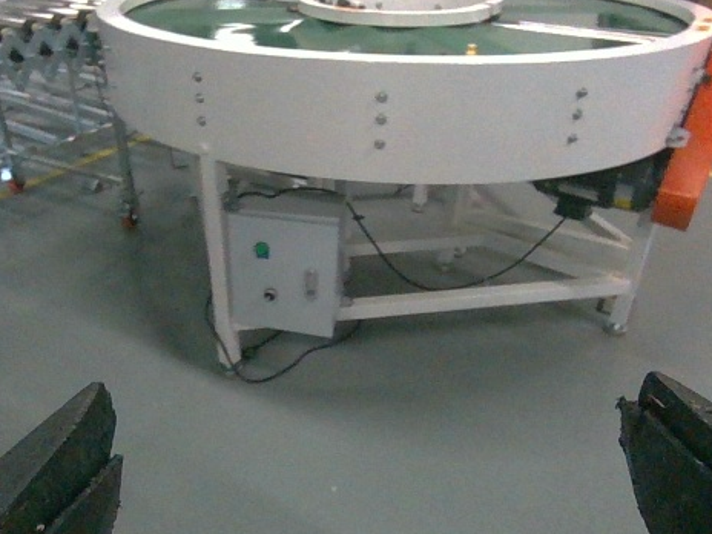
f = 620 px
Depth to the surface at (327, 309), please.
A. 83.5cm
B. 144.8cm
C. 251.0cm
B
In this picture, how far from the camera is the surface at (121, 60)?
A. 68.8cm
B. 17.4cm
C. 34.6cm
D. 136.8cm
D
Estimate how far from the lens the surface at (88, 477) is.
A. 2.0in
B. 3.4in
B
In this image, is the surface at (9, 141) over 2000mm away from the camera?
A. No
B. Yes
B
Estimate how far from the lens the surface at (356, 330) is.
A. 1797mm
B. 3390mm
A
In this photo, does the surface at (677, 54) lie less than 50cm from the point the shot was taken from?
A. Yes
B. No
B
